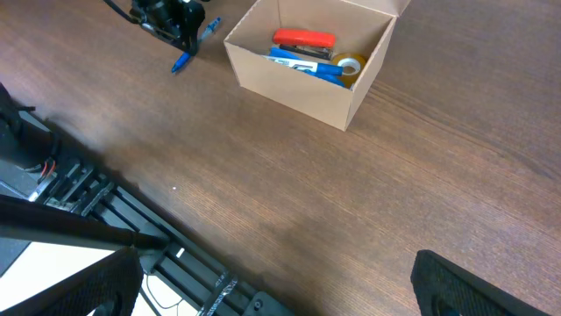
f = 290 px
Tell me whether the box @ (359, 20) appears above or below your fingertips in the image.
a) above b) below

a)

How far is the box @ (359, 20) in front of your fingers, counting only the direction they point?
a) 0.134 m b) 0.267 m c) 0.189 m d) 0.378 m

d)

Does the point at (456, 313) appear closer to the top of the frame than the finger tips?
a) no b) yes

a)

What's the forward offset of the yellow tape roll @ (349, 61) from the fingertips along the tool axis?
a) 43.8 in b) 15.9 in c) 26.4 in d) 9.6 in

b)

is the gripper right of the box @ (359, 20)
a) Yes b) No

b)

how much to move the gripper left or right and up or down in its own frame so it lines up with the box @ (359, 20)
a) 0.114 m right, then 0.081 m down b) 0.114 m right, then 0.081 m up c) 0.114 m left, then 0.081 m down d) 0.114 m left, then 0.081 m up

b)

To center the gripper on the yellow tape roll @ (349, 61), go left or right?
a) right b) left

a)

